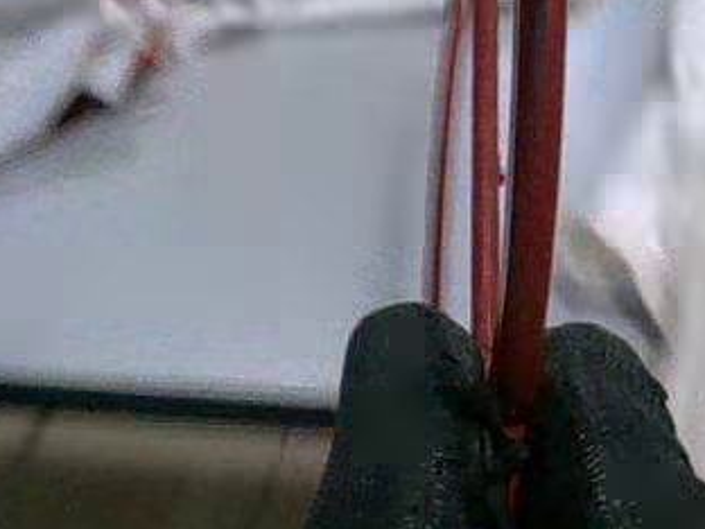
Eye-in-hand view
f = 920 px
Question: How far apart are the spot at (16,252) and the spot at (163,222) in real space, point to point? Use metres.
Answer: 0.05 m

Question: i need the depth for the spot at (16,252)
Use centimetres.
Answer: 31 cm

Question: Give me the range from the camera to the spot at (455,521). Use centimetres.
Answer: 6 cm

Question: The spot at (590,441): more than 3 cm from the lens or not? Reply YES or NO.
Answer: YES

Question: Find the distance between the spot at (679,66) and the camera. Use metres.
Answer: 0.33 m

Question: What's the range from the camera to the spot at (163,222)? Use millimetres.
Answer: 319 mm

